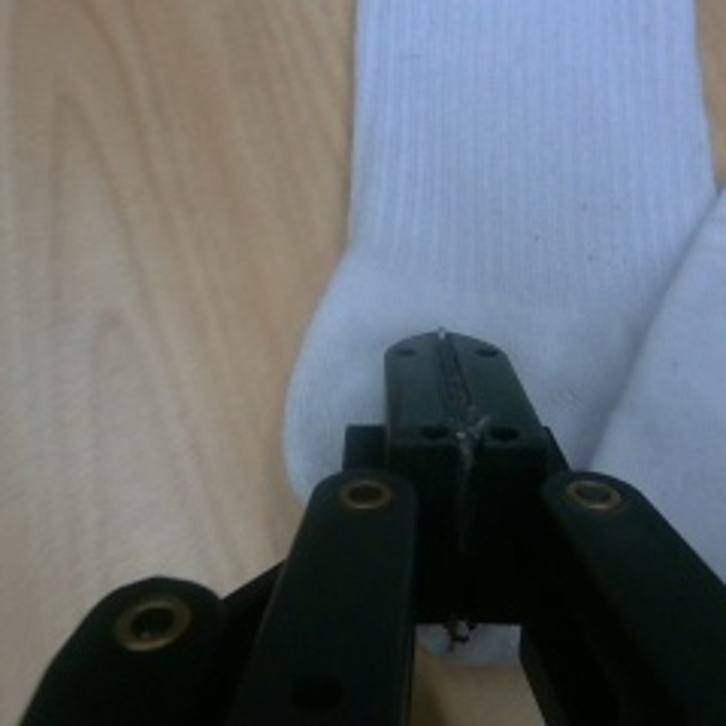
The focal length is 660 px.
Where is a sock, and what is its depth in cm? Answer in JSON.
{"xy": [533, 170], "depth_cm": 12.6}
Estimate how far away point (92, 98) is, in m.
0.132
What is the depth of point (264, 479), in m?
0.110
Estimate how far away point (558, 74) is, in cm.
13.3
